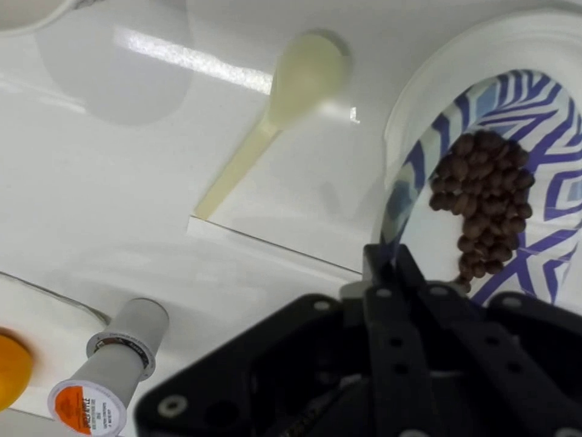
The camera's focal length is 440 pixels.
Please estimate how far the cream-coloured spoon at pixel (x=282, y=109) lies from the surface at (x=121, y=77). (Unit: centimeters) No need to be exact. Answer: 10 centimeters
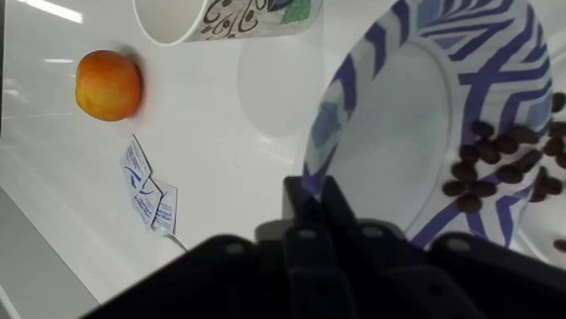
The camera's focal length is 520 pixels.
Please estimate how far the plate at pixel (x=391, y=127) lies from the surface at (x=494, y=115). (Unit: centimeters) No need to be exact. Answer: 4 centimeters
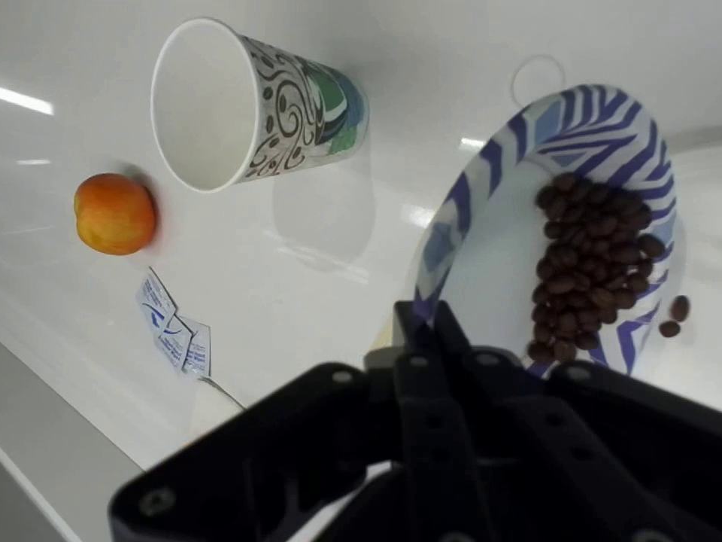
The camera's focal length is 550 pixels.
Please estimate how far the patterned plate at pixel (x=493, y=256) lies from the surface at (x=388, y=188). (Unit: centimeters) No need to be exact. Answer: 18 centimeters
